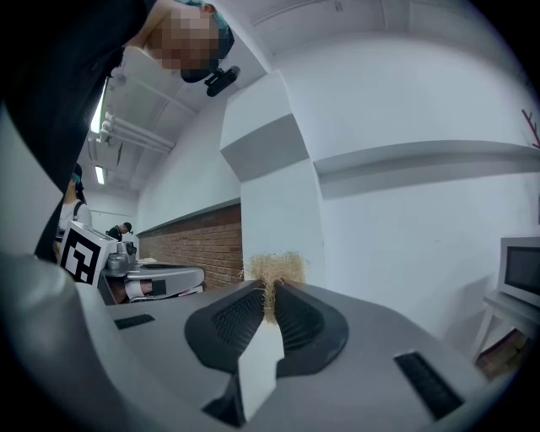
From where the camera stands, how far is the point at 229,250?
38.22 inches

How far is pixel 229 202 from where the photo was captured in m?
0.86

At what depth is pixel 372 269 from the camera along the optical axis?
1.580 feet

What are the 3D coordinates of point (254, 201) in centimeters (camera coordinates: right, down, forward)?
(-8.4, -7.5, 64.7)

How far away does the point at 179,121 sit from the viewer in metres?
1.60

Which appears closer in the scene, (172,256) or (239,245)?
(239,245)

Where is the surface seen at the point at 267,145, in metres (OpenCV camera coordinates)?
(-0.013, -0.316, 0.529)

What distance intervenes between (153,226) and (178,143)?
4.801 ft

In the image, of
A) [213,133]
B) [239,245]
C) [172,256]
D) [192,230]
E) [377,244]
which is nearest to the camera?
[377,244]

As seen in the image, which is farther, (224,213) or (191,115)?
(191,115)

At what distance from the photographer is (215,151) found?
100.2cm

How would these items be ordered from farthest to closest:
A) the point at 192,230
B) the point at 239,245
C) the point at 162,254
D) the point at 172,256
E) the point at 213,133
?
1. the point at 162,254
2. the point at 172,256
3. the point at 192,230
4. the point at 213,133
5. the point at 239,245

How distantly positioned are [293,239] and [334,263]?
26.9 cm

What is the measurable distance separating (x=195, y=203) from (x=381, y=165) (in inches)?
53.69

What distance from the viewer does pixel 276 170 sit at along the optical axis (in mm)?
600

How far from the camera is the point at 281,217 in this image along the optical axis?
0.56 m

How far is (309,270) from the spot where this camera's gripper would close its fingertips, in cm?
42.8

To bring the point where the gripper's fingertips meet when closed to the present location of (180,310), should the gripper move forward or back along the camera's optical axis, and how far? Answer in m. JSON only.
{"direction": "back", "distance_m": 0.060}

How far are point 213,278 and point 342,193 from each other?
1218 mm

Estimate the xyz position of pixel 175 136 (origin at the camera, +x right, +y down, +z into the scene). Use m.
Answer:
(-1.864, -1.551, 1.891)

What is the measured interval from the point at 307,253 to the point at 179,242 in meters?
1.63

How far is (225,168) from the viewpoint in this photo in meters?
0.89

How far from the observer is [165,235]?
1.68m

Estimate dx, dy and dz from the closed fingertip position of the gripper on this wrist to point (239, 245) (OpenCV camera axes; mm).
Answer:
(-231, 175, 823)

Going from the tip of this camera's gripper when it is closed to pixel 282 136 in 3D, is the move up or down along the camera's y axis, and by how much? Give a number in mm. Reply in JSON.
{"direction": "up", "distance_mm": 390}

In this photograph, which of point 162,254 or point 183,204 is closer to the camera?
point 183,204

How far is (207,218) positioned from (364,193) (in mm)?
1255
